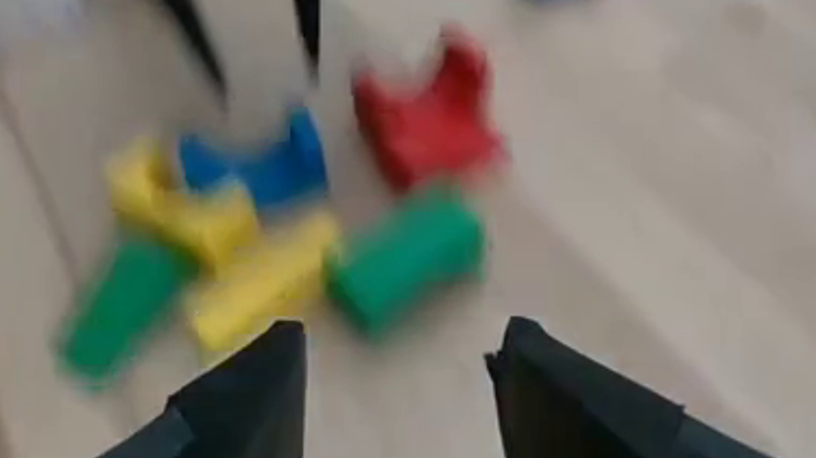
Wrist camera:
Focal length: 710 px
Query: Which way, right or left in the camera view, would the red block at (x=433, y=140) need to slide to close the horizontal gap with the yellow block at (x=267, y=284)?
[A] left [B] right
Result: A
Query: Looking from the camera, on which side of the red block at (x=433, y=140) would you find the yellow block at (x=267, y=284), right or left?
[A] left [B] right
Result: A
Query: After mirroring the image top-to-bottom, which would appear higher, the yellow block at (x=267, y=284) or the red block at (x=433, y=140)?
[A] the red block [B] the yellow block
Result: B
